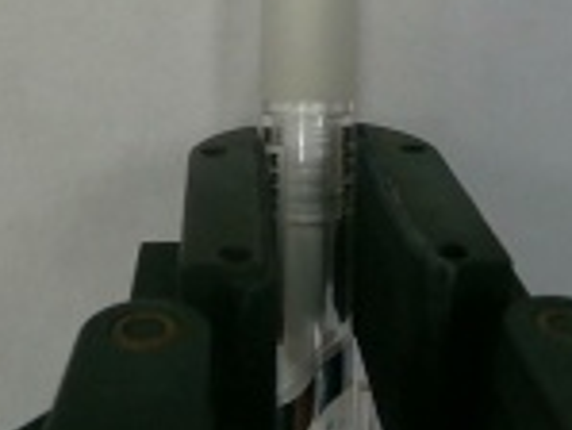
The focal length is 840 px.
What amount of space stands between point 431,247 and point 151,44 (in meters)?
0.053

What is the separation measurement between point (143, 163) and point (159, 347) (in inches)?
1.86

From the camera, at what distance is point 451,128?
0.372 ft

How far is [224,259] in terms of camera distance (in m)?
0.074

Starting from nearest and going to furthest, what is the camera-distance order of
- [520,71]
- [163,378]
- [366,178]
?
[163,378], [366,178], [520,71]

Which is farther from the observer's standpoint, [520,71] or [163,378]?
[520,71]

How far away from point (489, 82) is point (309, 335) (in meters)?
0.046

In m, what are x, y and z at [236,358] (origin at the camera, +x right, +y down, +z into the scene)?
(-0.005, 0.013, 0.075)

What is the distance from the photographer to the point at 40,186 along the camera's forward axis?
110mm

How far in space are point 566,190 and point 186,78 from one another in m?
0.054

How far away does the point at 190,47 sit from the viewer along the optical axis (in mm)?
109

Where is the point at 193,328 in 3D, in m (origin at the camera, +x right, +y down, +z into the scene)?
(-0.008, 0.009, 0.070)

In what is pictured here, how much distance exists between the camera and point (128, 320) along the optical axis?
7.2 centimetres

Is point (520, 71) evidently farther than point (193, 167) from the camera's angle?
Yes

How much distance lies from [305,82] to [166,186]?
0.101ft

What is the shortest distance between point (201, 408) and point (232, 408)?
15 millimetres

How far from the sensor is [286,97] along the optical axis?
0.293ft

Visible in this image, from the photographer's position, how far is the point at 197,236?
7.7cm

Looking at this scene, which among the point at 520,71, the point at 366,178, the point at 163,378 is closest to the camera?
the point at 163,378

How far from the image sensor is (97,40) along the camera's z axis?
0.355ft

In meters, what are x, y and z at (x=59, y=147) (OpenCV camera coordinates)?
(-0.030, -0.009, 0.110)

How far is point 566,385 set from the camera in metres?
0.065

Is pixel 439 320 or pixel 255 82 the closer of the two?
pixel 439 320
